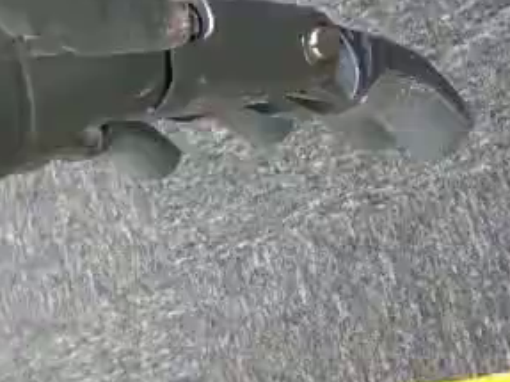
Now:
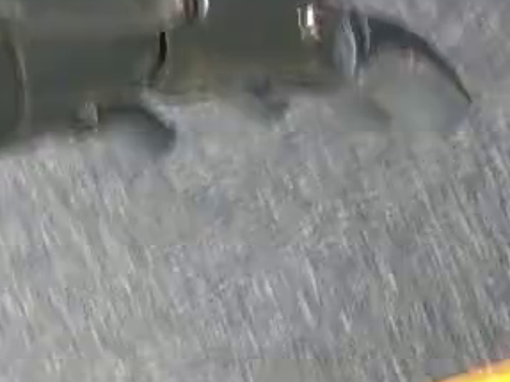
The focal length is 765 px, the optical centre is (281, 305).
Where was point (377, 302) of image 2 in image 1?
[372, 287]
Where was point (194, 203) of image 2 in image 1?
[204, 159]
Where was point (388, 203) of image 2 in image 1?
[397, 189]
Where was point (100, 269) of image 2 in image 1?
[102, 211]
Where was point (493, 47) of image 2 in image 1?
out of view
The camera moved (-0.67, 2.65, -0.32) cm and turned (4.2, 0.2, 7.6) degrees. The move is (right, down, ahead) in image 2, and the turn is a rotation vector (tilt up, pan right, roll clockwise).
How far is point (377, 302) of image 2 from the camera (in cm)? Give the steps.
Match in image 1: (372, 287)
Lens distortion: small
With the camera's turn undone = (372, 287) rotated by (-4.2, -0.2, -7.6) degrees = (370, 331)
Parallax in y = 331 − 302 = 29 px
Pixels from centre = 331 − 305 = 26 px
Depth = (focal length × move down − pixels from centre × move ahead) ÷ parallax = (765 × 2.65 − 26 × (-0.32)) ÷ 29 = (2027.25 − (-8.32)) ÷ 29 = 2035.57 ÷ 29 = 70.2 cm
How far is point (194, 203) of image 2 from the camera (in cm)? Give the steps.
Match in image 1: (204, 159)
Lens distortion: small
With the camera's turn undone = (204, 159) rotated by (-4.2, -0.2, -7.6) degrees = (187, 228)
Parallax in y = 228 − 203 = 25 px
Pixels from centre = 228 − 305 = -77 px
Depth = (focal length × move down − pixels from centre × move ahead) ÷ parallax = (765 × 2.65 − (-77) × (-0.32)) ÷ 25 = (2027.25 − 24.64) ÷ 25 = 2002.61 ÷ 25 = 80.1 cm
